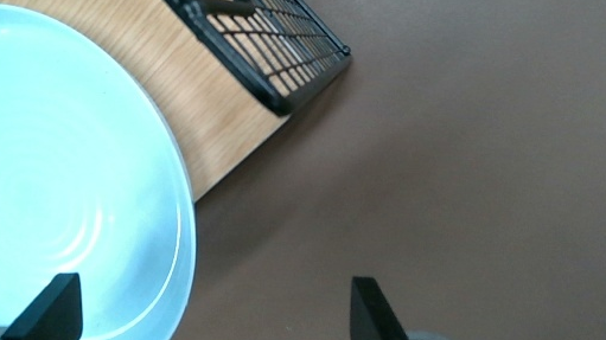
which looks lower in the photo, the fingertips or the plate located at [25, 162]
The fingertips.

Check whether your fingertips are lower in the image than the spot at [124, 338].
No.

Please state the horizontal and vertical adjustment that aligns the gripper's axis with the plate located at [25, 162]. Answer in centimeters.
9.8 centimeters to the left, 3.2 centimeters up.

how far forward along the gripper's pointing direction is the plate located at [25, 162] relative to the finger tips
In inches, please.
2.5 inches.

